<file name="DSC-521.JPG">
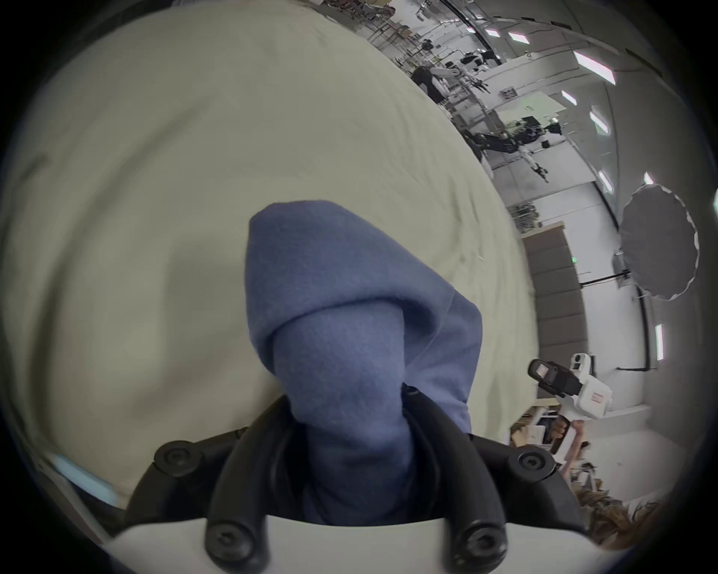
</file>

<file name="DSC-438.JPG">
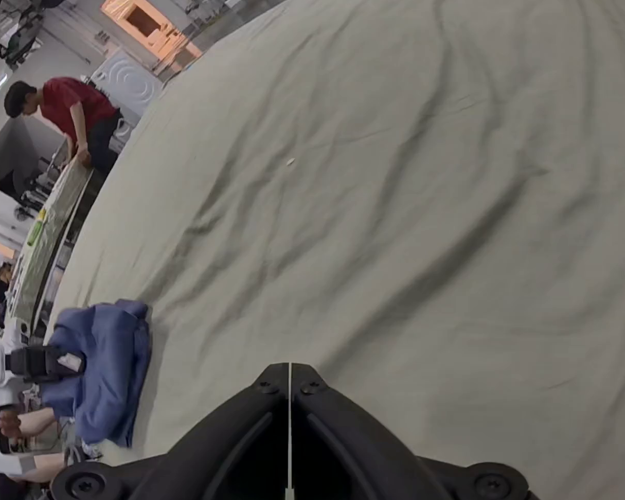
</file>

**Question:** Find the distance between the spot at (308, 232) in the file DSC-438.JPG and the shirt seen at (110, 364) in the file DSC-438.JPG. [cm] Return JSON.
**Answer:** {"value_cm": 25.7}

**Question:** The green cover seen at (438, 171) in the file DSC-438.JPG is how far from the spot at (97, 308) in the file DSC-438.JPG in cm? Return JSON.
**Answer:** {"value_cm": 41.7}

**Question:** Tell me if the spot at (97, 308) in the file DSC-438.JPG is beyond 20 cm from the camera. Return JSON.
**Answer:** {"value": true}

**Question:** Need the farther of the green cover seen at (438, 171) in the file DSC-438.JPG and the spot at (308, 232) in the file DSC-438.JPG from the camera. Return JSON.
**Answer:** {"value": "spot at (308, 232) in the file DSC-438.JPG"}

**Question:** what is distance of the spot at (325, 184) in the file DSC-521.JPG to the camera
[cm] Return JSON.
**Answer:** {"value_cm": 17.1}

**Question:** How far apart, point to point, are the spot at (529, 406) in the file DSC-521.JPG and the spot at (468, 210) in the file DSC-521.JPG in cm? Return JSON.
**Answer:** {"value_cm": 94.4}

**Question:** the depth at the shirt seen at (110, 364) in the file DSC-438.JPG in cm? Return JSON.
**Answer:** {"value_cm": 25.2}

